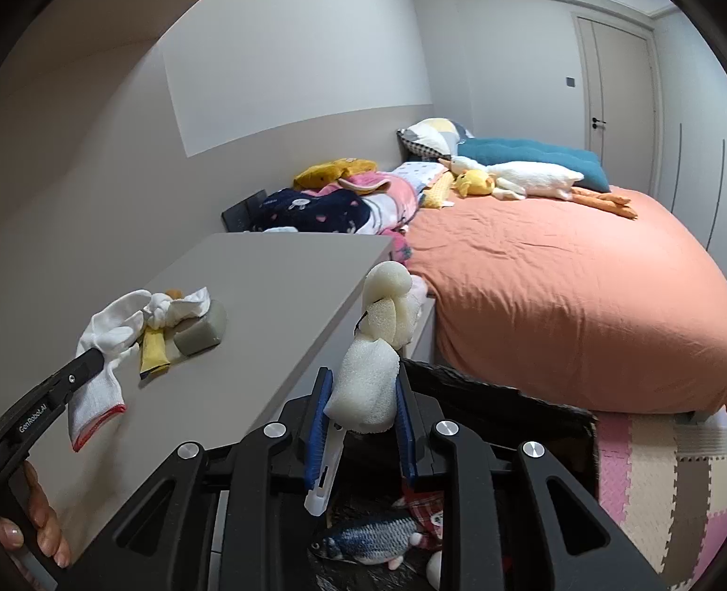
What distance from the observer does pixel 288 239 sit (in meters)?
0.525

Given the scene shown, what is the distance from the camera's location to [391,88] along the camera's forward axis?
1.495 metres

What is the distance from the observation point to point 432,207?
1263 millimetres

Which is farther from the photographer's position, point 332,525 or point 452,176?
point 452,176

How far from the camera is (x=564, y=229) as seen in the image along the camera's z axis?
3.126 feet

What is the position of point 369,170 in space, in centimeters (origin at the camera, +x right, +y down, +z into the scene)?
(2.0, -44.7, 96.6)

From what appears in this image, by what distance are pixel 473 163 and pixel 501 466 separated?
1.688m

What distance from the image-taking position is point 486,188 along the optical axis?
4.231ft

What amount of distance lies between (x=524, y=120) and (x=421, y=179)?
180.3cm

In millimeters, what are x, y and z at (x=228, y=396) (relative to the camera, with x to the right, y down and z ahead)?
(-134, 99, 251)

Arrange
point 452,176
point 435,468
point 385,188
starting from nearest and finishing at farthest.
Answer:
point 435,468 → point 385,188 → point 452,176

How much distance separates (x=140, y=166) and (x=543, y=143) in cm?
221.7

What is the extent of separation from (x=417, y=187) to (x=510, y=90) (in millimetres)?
1968

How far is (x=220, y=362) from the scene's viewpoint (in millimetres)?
291

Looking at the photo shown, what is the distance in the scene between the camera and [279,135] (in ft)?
2.643

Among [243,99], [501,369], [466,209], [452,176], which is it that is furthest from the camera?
[452,176]

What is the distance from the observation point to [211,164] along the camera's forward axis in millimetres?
617

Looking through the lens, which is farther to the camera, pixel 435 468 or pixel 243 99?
pixel 243 99

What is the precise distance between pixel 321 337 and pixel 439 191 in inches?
48.98

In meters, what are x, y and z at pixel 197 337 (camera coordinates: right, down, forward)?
(-0.195, 0.049, 0.297)

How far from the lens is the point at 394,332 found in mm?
123

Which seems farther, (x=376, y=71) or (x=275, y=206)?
(x=376, y=71)

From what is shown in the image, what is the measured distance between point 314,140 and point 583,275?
105.4 cm
